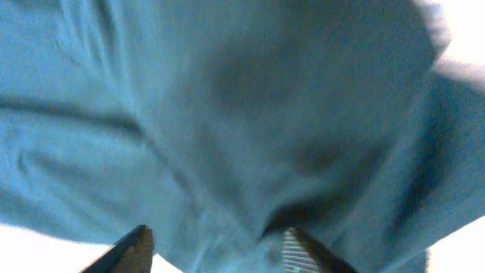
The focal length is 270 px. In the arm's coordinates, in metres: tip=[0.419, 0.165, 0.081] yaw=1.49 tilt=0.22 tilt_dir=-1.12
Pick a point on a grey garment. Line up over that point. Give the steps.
Grey garment: at (221, 118)
Going straight down, the gripper lands at: (244, 129)
Error right in the picture ~ -0.015 m
Error up in the picture ~ 0.006 m
Picture right, in the arm's axes = (cos(yaw), sin(yaw)) = (cos(1.49), sin(1.49)) = (0.081, 0.997)
Picture up, in the arm's axes = (-sin(yaw), cos(yaw)) = (-0.997, 0.081)
Move = error right * picture right + error up * picture up = -0.015 * (0.081, 0.997) + 0.006 * (-0.997, 0.081) = (-0.007, -0.014) m
Target = tip + move = (0.419, 0.165) + (-0.007, -0.014) = (0.412, 0.151) m
Length of the move = sqrt((-0.007)**2 + (-0.014)**2) = 0.016 m
Lined up before the move (within 0.02 m)? 0.016 < 0.02, so yes
